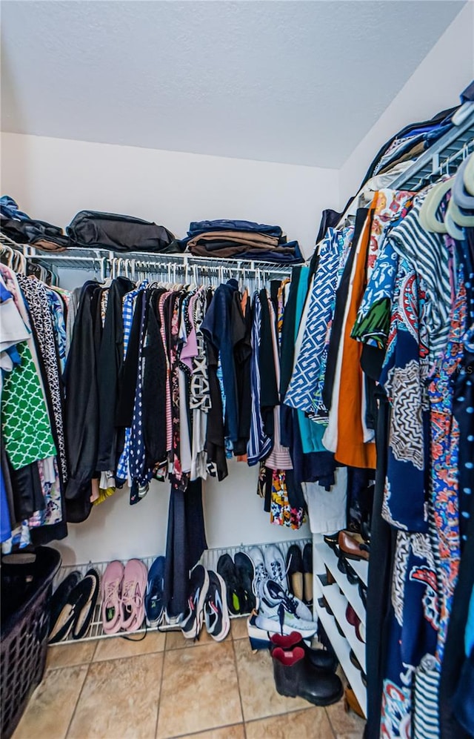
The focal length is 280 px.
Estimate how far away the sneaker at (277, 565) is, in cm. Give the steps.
Edges: (277, 546), (283, 589)
True size across the line of sight ≈ 24.0 cm
Apparent size = sqrt((283 - 277)^2 + (589 - 546)^2) = 43 px
Depth = focal length * true size / apparent size = 280 * 24.0 / 43 = 156.3 cm
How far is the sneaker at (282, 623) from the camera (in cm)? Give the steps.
Edges: (255, 623), (316, 624)
True size across the line of sight ≈ 27.9 cm
Apparent size = sqrt((316 - 255)^2 + (624 - 623)^2) = 61 px
Depth = focal length * true size / apparent size = 280 * 27.9 / 61 = 128.1 cm
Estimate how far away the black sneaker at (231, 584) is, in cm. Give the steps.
Edges: (221, 555), (240, 615)
True size across the line of sight ≈ 33.6 cm
Apparent size = sqrt((240 - 221)^2 + (615 - 555)^2) = 63 px
Depth = focal length * true size / apparent size = 280 * 33.6 / 63 = 149.3 cm
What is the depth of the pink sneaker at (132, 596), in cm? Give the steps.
Edges: (136, 559), (131, 633)
True size across the line of sight ≈ 37.6 cm
Apparent size = sqrt((136 - 131)^2 + (633 - 559)^2) = 74 px
Depth = focal length * true size / apparent size = 280 * 37.6 / 74 = 142.3 cm
